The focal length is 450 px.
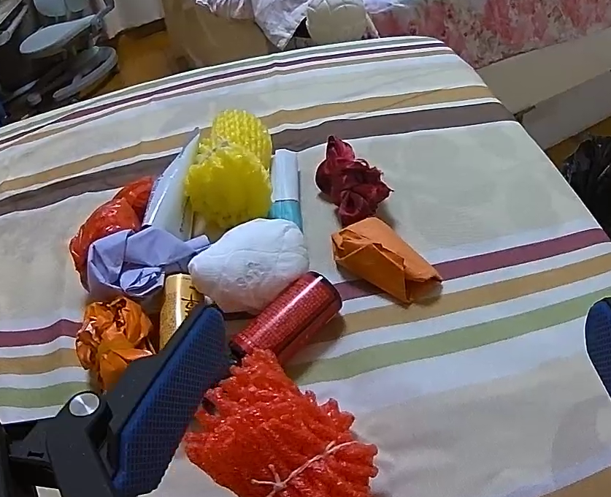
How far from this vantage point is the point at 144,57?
2271 millimetres

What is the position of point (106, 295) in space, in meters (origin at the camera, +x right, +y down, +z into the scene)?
(-0.099, 0.025, 0.205)

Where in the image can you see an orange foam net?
(289, 468)

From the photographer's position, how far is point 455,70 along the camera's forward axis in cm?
37.4

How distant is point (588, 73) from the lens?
3.323 ft

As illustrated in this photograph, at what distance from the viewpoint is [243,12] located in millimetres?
723

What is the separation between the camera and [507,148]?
28.4 cm

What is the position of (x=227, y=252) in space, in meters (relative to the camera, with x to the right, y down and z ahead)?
(-0.036, 0.002, 0.205)

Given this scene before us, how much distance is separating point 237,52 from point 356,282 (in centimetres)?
107.7

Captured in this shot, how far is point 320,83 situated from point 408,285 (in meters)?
0.238

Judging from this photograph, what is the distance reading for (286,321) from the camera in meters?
0.192

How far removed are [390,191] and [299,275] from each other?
0.075 m

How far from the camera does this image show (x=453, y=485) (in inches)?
5.89

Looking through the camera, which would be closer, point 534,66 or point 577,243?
point 577,243

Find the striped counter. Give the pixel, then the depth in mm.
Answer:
(471,373), 181 mm

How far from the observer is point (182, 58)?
214.0cm

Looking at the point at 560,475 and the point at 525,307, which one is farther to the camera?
the point at 525,307

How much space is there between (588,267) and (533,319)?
0.168 feet

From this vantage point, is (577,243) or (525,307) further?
(577,243)
